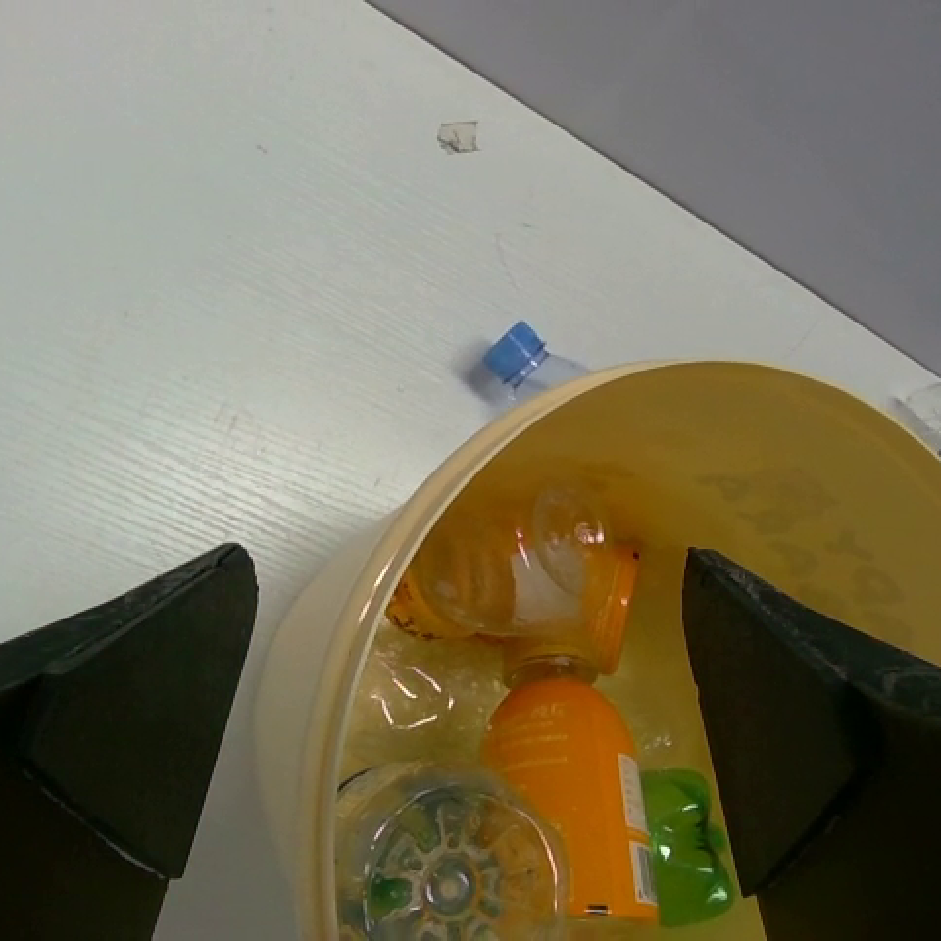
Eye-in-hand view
**What is the distance between the camera and the orange bottle @ (557,740) (cm)? Tell me briefly.**
28.3 cm.

**Please report the left/right offset of the orange bottle @ (557,740) from the gripper. [cm] Answer in a sentence.**
That's 2.9 cm right.

